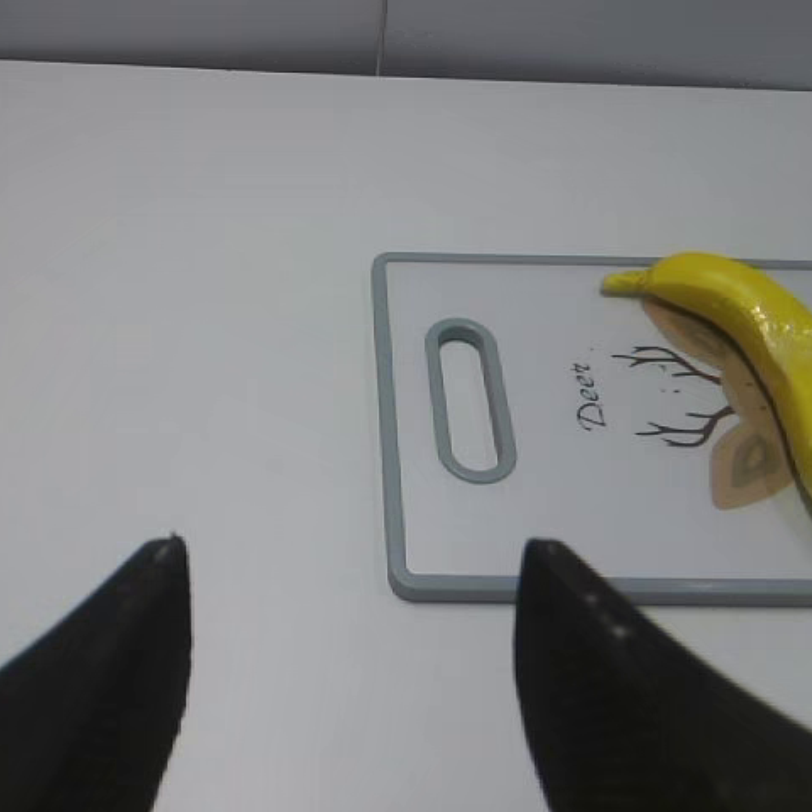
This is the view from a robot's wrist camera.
range to the banana at (804, 376) - 42.2 cm
TCP to the cutting board at (554, 410) along tool axis - 30.7 cm
the banana at (804, 376) lateral offset from jaws - 23.1 cm to the right
side offset the cutting board at (554, 410) - 11.1 cm to the right
